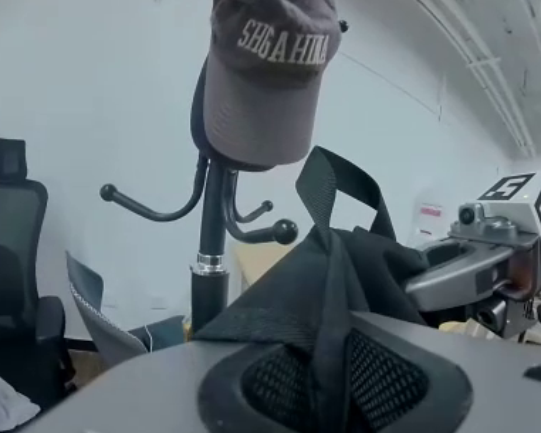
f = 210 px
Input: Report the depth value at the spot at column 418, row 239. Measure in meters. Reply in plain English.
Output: The depth is 1.56 m.
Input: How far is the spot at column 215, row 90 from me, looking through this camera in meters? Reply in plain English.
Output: The depth is 0.19 m.
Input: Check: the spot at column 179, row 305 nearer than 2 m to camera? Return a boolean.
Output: true
